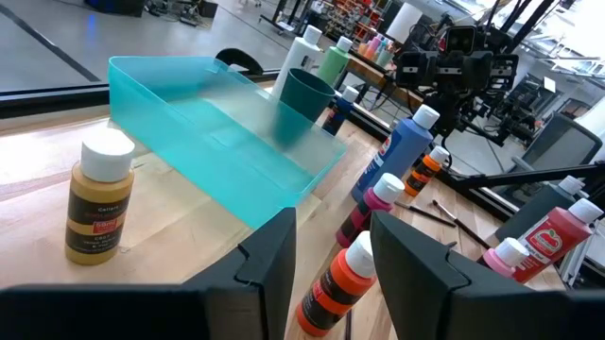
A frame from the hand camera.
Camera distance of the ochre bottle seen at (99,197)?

approx. 193 millimeters

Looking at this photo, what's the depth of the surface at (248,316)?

approx. 50 millimeters

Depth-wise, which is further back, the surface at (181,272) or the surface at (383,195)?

the surface at (383,195)

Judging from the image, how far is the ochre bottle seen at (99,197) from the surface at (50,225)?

approx. 84 millimeters

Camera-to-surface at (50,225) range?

approx. 235 millimeters

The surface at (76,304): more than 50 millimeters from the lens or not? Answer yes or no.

no

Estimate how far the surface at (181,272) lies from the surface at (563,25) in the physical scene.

approx. 4385 millimeters

